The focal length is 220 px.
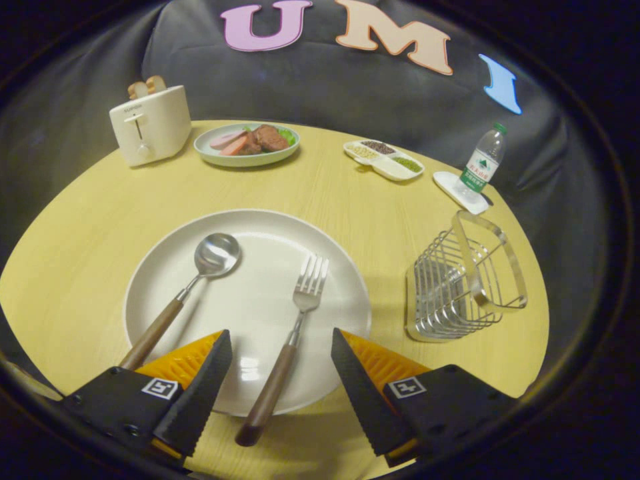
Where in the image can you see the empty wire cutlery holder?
(467,279)

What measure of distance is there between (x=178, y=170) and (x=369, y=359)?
42.4 cm

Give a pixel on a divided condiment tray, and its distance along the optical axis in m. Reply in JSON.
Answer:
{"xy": [384, 158], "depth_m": 0.446}

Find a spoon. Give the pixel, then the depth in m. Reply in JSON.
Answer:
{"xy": [191, 287], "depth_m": 0.162}

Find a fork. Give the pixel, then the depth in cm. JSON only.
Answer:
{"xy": [278, 377], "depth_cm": 12.2}

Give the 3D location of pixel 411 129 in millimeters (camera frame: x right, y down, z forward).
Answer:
(306, -405, 572)

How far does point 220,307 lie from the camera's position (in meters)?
0.175

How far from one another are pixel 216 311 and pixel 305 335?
0.277ft

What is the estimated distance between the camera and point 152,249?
0.161 meters

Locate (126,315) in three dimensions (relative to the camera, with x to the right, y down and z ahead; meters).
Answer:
(-0.156, 0.070, 0.116)

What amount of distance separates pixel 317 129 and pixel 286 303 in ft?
1.930

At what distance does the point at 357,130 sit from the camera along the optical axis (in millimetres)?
620

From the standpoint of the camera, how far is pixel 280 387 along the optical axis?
0.383 ft

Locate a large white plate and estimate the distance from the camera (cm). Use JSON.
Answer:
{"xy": [257, 230], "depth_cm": 23.3}

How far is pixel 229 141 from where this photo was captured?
0.374m

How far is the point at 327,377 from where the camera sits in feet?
0.454

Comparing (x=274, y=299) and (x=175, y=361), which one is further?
(x=274, y=299)

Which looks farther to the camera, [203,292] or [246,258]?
[246,258]

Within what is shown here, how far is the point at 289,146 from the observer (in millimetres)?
391

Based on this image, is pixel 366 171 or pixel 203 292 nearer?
pixel 203 292

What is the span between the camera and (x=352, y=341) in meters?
0.126

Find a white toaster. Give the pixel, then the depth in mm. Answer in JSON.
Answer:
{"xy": [151, 123], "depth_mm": 249}

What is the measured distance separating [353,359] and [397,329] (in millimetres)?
119
